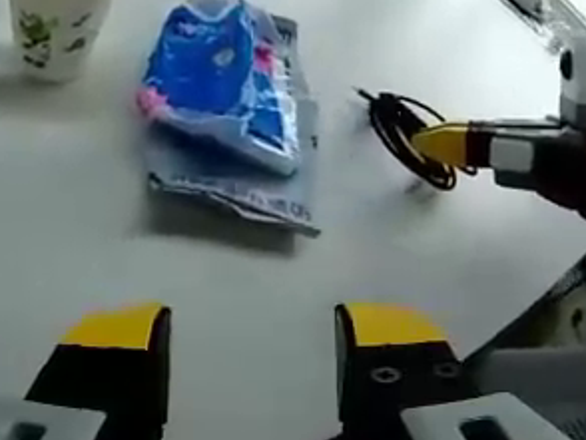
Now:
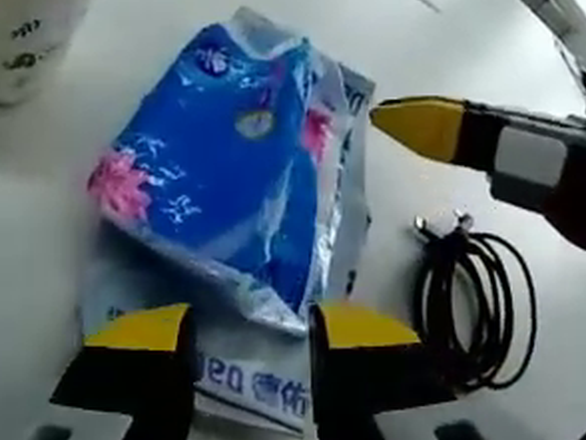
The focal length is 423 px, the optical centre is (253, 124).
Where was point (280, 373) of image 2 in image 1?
[284, 197]
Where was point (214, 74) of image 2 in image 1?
[188, 36]
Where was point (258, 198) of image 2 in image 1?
[236, 99]
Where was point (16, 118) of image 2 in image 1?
[71, 89]
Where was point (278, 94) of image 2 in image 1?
[233, 36]
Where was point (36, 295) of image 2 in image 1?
[118, 183]
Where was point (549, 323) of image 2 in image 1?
hidden
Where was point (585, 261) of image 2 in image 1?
hidden
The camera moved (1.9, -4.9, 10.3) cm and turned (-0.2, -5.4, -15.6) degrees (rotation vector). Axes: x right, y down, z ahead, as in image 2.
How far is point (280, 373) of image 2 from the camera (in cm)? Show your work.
In image 1: (284, 197)
Lens distortion: too large to triangulate
Estimated depth ≈ 14.9 cm
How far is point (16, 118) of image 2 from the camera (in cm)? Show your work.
In image 1: (71, 89)
Lens distortion: too large to triangulate
Estimated depth ≈ 16.3 cm
